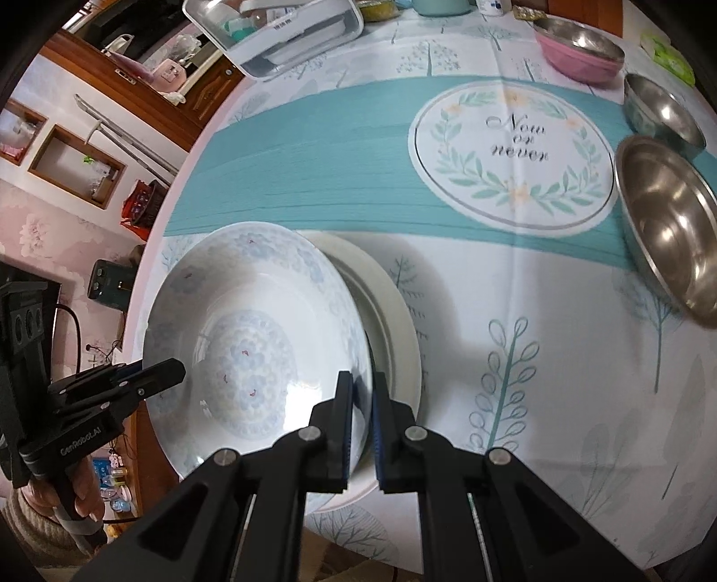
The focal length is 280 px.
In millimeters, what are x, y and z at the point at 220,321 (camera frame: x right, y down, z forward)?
(-93, 9, 167)

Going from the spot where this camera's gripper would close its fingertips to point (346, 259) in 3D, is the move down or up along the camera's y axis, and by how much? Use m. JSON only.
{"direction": "up", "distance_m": 0.071}

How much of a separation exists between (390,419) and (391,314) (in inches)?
3.53

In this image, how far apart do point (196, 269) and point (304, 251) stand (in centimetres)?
8.7

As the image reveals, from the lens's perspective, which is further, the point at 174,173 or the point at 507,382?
the point at 174,173

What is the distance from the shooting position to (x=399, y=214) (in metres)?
0.205

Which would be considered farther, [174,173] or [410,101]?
[174,173]

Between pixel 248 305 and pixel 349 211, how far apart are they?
11.9 centimetres

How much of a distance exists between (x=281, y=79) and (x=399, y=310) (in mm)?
500

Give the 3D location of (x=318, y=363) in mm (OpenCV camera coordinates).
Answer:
(-21, 29, 141)

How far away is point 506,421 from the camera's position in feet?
0.474

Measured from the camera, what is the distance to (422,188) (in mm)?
202

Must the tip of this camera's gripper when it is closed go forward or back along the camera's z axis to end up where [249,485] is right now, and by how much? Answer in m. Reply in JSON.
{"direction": "back", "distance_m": 0.068}

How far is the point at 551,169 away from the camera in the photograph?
0.533ft

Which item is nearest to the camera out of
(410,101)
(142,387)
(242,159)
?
(142,387)

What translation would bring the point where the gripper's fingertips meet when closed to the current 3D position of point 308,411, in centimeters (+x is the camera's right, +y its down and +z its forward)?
(-2.8, 1.9, 1.0)

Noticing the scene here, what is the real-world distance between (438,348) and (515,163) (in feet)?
0.539

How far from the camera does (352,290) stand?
0.189 meters

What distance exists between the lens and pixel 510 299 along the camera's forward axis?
161 mm

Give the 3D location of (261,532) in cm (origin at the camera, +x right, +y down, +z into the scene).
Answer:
(-2.0, 4.7, 4.0)

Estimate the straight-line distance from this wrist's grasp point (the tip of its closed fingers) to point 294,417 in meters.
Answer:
0.046

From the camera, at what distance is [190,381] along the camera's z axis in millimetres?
165

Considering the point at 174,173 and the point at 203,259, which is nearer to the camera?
the point at 203,259

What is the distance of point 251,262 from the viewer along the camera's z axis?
0.158 meters

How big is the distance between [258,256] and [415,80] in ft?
0.932

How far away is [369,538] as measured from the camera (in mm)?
154

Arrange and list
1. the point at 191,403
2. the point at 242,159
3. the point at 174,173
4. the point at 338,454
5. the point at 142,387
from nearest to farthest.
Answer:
1. the point at 338,454
2. the point at 142,387
3. the point at 191,403
4. the point at 242,159
5. the point at 174,173
